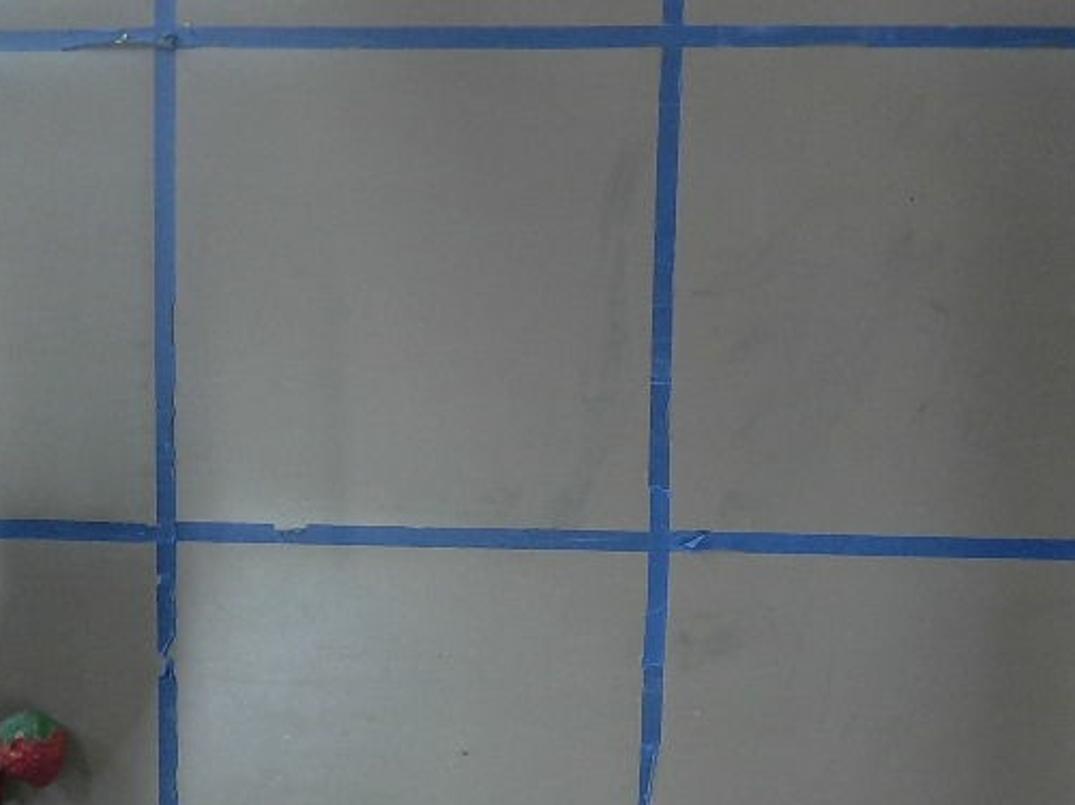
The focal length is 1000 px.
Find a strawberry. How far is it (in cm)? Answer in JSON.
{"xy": [31, 739], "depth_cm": 47.8}
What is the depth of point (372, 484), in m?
0.486
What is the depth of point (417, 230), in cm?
47.5
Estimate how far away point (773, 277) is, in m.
0.470
